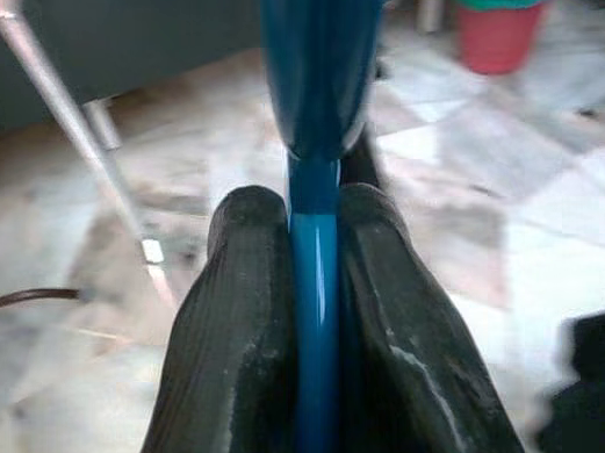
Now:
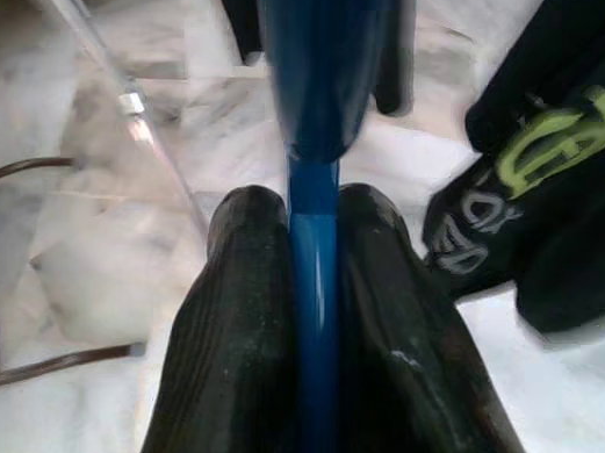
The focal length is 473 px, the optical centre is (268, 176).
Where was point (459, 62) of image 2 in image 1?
[489, 220]
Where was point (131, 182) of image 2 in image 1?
[138, 322]
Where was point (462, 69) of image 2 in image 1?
[493, 227]
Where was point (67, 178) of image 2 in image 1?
[71, 310]
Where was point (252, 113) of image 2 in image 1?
hidden
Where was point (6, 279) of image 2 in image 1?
out of view
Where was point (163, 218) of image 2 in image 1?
hidden
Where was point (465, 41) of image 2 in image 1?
[493, 198]
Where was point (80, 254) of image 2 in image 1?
[70, 403]
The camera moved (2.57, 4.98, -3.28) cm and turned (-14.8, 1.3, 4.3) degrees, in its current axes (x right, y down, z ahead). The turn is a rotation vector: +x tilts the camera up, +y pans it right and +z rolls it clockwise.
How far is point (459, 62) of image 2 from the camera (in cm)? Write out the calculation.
Same point in image 1: (489, 220)
Lens distortion: small
With the camera's turn undone = (489, 220) rotated by (14.8, -1.3, -4.3) degrees = (477, 81)
Shift in y = 81 - 62 = 19 px
Pixels from centre = 81 - 176 = -95 px
Depth = (focal length · move down - pixels from centre · move ahead) / shift = (473 · 4.98 - (-95) · (-3.28)) / 19 = (2355.54 - 311.6) / 19 = 2043.94 / 19 = 107.6 cm
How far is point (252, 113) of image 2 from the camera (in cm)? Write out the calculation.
Same point in image 1: hidden, so can't triangulate
Depth ≈ 109.2 cm
